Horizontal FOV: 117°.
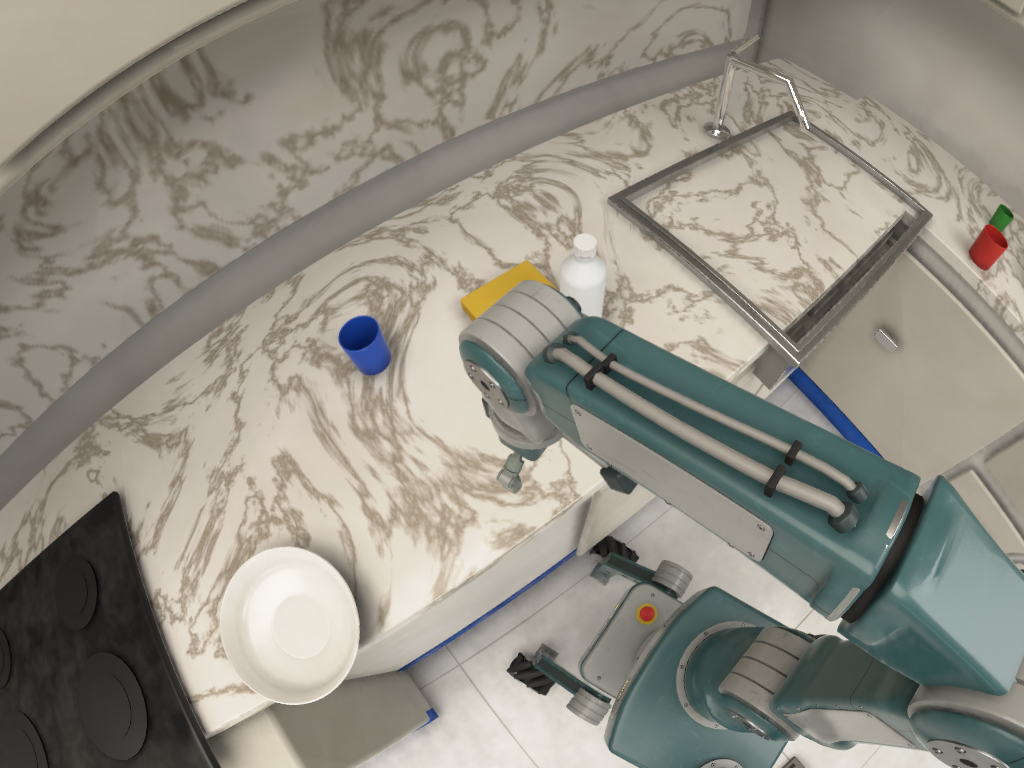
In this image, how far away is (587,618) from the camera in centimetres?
139.2

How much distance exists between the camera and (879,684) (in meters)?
0.212

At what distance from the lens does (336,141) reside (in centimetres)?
91.8

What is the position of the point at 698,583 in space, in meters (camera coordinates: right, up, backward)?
(0.585, -0.626, -1.408)

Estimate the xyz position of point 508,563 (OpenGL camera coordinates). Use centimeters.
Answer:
(-0.7, -34.0, -90.6)

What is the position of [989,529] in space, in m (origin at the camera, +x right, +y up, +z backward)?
(1.544, -0.470, -1.038)

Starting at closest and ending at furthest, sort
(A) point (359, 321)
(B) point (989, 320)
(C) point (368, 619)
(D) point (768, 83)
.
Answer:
(C) point (368, 619)
(A) point (359, 321)
(B) point (989, 320)
(D) point (768, 83)

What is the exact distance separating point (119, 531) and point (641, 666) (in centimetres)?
88.9

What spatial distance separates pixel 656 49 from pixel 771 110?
0.386 metres

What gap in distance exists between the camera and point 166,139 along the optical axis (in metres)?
0.676

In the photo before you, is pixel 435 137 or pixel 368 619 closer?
pixel 368 619

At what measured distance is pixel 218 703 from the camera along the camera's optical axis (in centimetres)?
55.0

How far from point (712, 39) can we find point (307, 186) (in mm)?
1361

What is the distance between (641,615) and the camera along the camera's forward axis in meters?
0.970

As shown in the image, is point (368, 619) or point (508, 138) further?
point (508, 138)

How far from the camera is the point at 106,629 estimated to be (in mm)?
577

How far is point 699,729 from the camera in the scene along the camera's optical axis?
0.556 meters

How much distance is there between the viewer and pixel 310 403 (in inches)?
30.74

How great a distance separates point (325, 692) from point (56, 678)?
2.023 feet

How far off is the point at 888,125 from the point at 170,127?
1882mm

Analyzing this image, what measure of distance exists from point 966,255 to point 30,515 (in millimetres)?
2270

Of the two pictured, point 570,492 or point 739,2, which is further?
point 739,2

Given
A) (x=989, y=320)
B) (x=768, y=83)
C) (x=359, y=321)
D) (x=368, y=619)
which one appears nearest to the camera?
(x=368, y=619)
